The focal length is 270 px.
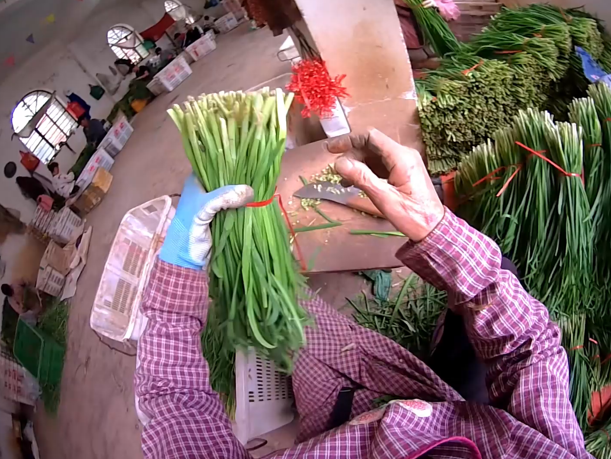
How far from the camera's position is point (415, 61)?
3.814ft

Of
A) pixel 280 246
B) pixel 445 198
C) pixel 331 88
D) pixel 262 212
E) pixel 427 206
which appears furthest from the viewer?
pixel 445 198

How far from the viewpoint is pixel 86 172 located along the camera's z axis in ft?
8.547

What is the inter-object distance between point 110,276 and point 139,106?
3745mm

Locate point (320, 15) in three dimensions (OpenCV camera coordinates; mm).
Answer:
(36, -581, 548)

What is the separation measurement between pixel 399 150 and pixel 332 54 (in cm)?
62.2

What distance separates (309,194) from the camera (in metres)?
0.698

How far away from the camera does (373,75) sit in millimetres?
707

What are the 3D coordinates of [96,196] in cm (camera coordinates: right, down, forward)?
(-253.5, -38.2, 244.9)

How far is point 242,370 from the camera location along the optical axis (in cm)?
55.7

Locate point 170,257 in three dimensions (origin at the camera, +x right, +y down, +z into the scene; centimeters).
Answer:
(-15.2, 3.2, 27.0)

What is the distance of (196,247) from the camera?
28.4 cm

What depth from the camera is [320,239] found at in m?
0.612

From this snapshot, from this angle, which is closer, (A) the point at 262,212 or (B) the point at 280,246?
(A) the point at 262,212

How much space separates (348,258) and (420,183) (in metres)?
0.356

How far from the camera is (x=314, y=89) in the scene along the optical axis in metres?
0.687

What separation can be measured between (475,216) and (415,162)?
1.941 feet

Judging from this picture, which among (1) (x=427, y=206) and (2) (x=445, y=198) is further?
(2) (x=445, y=198)

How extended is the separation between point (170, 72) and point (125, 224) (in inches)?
118.60

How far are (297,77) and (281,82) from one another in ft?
1.685

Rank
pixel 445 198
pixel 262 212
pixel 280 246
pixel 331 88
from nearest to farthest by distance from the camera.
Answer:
1. pixel 262 212
2. pixel 280 246
3. pixel 331 88
4. pixel 445 198

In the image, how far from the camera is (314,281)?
0.968 m

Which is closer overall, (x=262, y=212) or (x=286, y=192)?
(x=262, y=212)
